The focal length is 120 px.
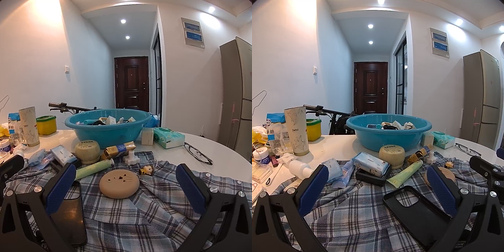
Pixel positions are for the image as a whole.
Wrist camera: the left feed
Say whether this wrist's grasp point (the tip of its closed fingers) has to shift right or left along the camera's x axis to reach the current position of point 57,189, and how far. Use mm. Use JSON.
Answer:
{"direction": "left", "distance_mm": 52}

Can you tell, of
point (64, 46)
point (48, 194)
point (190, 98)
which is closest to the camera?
point (48, 194)

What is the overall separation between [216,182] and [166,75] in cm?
148.8

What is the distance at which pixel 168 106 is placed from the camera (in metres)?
1.513

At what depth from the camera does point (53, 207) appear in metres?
0.059

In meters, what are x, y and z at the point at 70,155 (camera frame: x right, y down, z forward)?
(-0.146, 0.078, 0.283)

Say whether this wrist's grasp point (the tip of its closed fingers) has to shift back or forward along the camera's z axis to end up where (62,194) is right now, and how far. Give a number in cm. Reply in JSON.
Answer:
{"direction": "back", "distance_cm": 5.2}

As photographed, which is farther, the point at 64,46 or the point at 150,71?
the point at 150,71

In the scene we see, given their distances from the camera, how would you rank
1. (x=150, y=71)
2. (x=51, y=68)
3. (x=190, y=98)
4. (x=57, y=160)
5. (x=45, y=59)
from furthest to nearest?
(x=150, y=71)
(x=190, y=98)
(x=51, y=68)
(x=45, y=59)
(x=57, y=160)

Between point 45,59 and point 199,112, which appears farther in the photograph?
point 199,112

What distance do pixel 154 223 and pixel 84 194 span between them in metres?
0.144

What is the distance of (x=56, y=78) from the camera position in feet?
3.630

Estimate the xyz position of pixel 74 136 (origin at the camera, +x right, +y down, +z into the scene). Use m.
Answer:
(-0.243, 0.048, 0.526)

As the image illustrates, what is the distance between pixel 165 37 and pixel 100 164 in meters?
1.721

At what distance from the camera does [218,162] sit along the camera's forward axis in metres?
0.274

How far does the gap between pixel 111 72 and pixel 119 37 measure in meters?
1.169

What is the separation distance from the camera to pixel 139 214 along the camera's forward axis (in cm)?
14.8

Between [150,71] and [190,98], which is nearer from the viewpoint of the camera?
[190,98]

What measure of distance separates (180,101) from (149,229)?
159.8 centimetres

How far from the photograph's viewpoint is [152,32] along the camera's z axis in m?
2.178

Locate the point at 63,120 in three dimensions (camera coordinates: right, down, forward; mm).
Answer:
(-758, -69, 1309)

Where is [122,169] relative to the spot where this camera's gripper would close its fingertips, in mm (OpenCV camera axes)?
(-7, 58, 130)

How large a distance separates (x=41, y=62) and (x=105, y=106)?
7.380ft

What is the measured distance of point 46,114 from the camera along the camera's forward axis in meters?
1.017

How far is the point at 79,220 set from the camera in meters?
0.135

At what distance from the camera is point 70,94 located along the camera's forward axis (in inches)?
56.92

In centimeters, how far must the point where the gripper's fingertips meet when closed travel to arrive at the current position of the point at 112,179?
12.4
